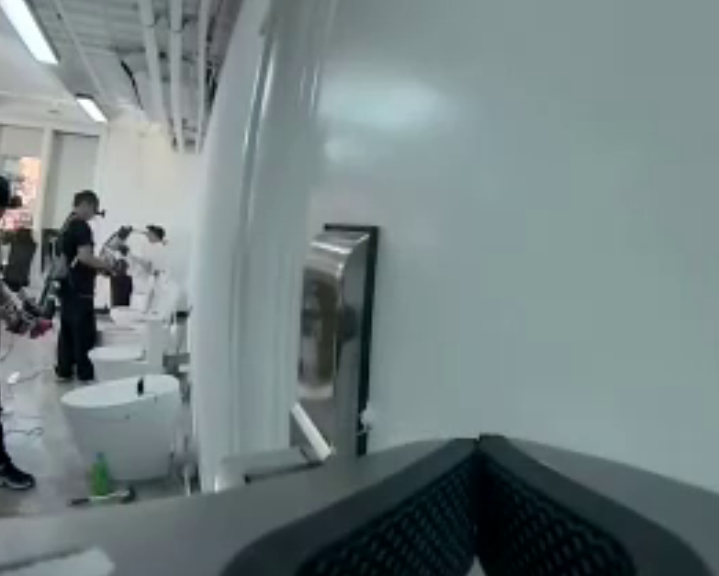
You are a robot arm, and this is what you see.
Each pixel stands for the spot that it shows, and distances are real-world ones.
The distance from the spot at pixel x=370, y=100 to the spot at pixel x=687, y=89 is 155 millimeters.
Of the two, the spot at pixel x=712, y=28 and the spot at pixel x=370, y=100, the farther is the spot at pixel x=370, y=100.
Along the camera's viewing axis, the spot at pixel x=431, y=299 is 132 millimeters out.
